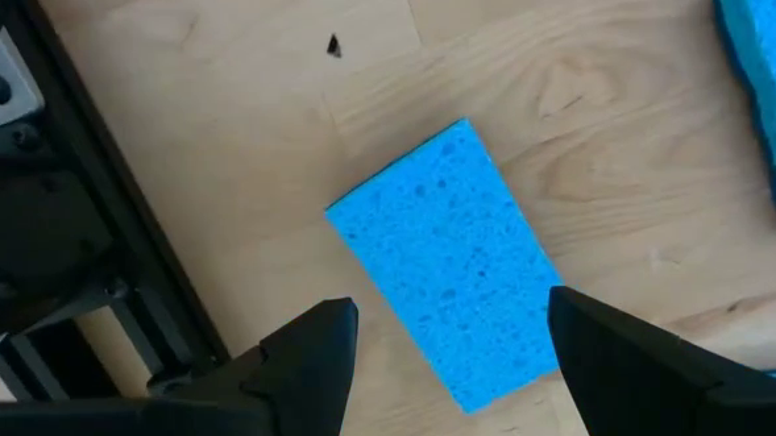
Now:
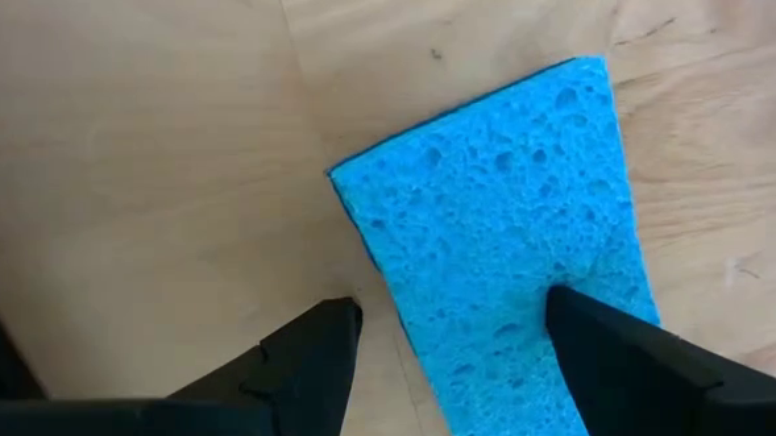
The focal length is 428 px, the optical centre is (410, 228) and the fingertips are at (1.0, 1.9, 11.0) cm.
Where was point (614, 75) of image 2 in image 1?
[543, 136]
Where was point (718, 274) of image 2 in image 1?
[644, 262]
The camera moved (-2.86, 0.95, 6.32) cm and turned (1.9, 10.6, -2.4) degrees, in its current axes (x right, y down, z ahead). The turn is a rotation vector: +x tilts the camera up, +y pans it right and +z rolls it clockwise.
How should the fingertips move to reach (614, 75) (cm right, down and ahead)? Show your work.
Same point in image 1: (543, 136)
Lens distortion: small
With the camera's turn undone = (543, 136) rotated by (-1.9, -10.6, 2.4) degrees = (463, 158)
Shift in x = 463 - 614 = -151 px
Pixels from centre = 463 - 410 = 53 px
Depth = (focal length * move right - pixels from centre * move ahead) / shift = (428 * (-2.86) - 53 * 6.32) / (-151) = (-1224.08 - 334.96) / (-151) = -1559.04 / (-151) = 10.3 cm
Right of the camera = (x - centre x) * depth / focal length = (614 - 410) * 10.3 / 428 = 4.9 cm
Down from the camera = (y - centre y) * depth / focal length = (75 - 228) * 10.3 / 428 = -3.7 cm
From the fingertips = (right, down, depth) - fingertips = (4.9, -3.7, 10.3) - (1.0, 1.9, 11.0) = (3.9, -5.6, -0.7) cm
Would the fingertips close on that exact spot? no
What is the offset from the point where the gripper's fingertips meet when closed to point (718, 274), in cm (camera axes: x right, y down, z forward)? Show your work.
Same point in image 1: (644, 262)
Lens distortion: small
With the camera's turn undone = (644, 262) rotated by (-1.9, -10.6, 2.4) degrees = (548, 281)
Shift in x = 548 - 718 = -170 px
Pixels from centre = 548 - 410 = 138 px
Depth = (focal length * move right - pixels from centre * move ahead) / shift = (428 * (-2.86) - 138 * 6.32) / (-170) = (-1224.08 - 872.16) / (-170) = -2096.24 / (-170) = 12.3 cm
Right of the camera: about 9.0 cm
Down from the camera: about 1.3 cm
From the fingertips = (right, down, depth) - fingertips = (9.0, 1.3, 12.3) - (1.0, 1.9, 11.0) = (8.0, -0.6, 1.3) cm
Would the fingertips close on that exact spot? no
